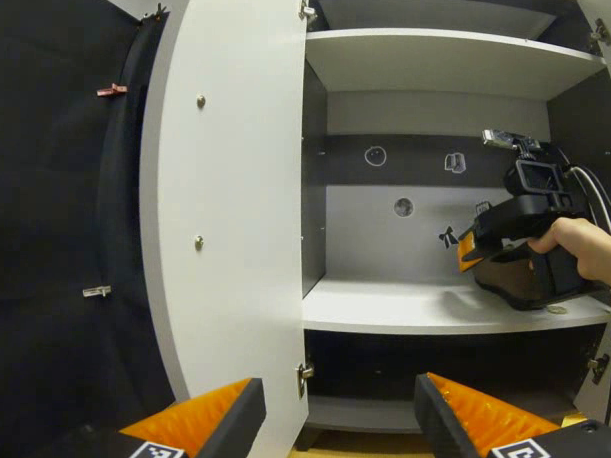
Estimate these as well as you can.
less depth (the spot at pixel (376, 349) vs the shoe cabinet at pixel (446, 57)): the shoe cabinet at pixel (446, 57)
